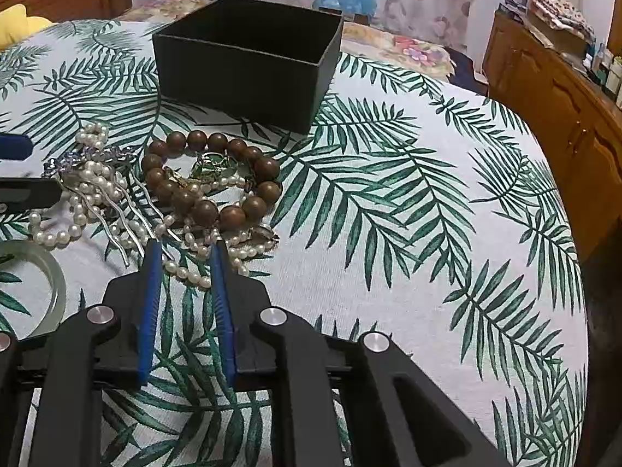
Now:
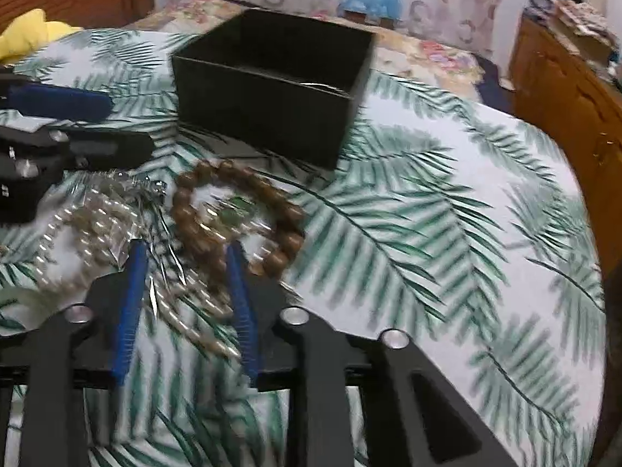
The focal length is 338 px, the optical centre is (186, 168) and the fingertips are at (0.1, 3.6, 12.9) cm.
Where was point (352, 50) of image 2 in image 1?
[322, 29]
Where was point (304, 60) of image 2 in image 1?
[277, 40]
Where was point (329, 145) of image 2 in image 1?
[300, 112]
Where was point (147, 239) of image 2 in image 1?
[132, 195]
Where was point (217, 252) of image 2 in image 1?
[199, 198]
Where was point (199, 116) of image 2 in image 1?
[179, 91]
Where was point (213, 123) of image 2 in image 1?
[193, 97]
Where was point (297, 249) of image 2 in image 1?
[273, 198]
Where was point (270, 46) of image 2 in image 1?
[245, 29]
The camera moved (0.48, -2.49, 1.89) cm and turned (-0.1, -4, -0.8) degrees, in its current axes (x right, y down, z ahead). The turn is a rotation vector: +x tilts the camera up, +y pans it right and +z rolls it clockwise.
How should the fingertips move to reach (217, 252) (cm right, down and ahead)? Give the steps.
In image 1: (199, 198)
Lens distortion: small
Corrected for the turn = (199, 198) rotated by (0.1, 4, 0.8) degrees = (222, 198)
Disparity in y = 198 - 252 = -54 px
Pixels from centre = 198 - 168 = 30 px
Depth = (focal length · move down - pixels from centre · move ahead) / disparity = (338 · (-2.49) - 30 · 1.89) / (-54) = (-841.62 - 56.7) / (-54) = -898.32 / (-54) = 16.6 cm
Right of the camera ≈ 1.6 cm
Down from the camera ≈ 4.3 cm
Offset = (right, down, depth) - fingertips = (1.6, 4.3, 16.6) - (0.1, 3.6, 12.9) = (1.5, 0.7, 3.7) cm
Between the fingers? no
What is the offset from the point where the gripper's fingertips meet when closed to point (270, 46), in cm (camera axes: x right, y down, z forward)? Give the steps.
In image 1: (245, 29)
Lens distortion: too large to triangulate
Estimated depth ≈ 29.9 cm
Right of the camera ≈ 7.9 cm
Down from the camera ≈ -11.5 cm
Offset = (right, down, depth) - fingertips = (7.9, -11.5, 29.9) - (0.1, 3.6, 12.9) = (7.8, -15.1, 17.0) cm
Between the fingers? no
